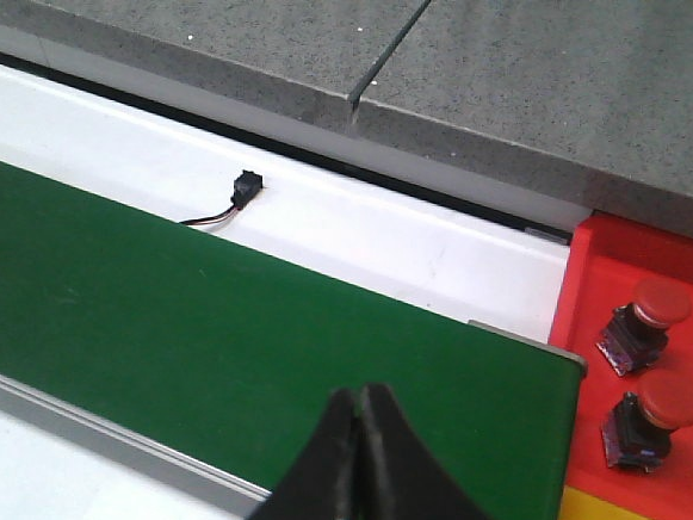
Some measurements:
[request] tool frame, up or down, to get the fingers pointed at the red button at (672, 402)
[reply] It's down.
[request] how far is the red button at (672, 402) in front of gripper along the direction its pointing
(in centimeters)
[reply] Roughly 20.1 cm ahead of the tips.
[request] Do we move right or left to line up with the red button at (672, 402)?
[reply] My answer: right.
